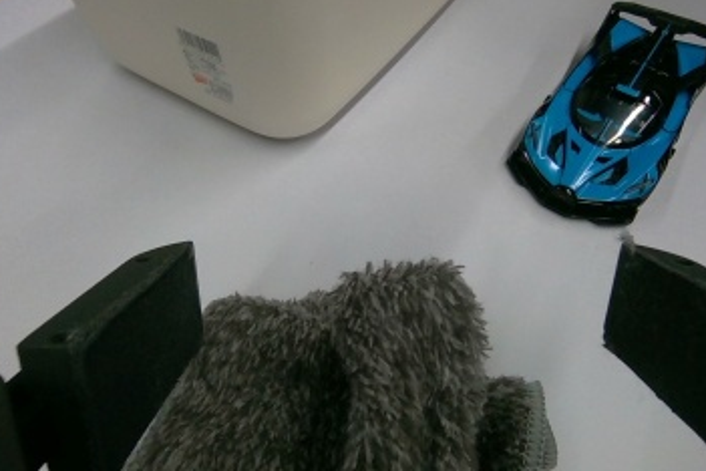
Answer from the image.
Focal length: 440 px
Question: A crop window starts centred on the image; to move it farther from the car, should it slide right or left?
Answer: left

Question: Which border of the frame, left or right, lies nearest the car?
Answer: right

